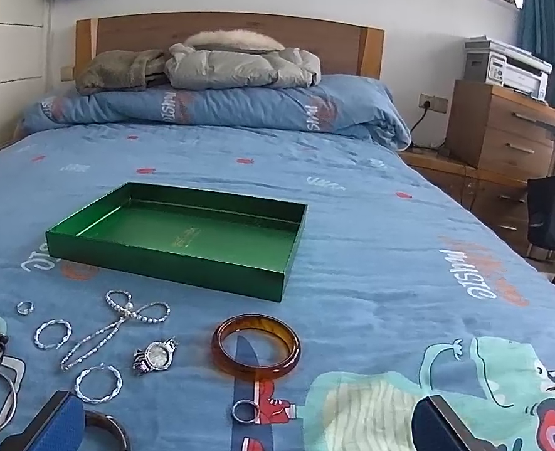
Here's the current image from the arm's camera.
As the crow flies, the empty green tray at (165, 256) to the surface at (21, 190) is forty-nine centimetres.
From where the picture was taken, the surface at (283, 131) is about one hundred forty-six centimetres away.
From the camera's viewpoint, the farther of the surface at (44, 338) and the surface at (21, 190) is the surface at (21, 190).
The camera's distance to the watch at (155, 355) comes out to thirty centimetres.
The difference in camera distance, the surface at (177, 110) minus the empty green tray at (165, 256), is one hundred centimetres.
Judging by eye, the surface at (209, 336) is thirty-three centimetres from the camera.
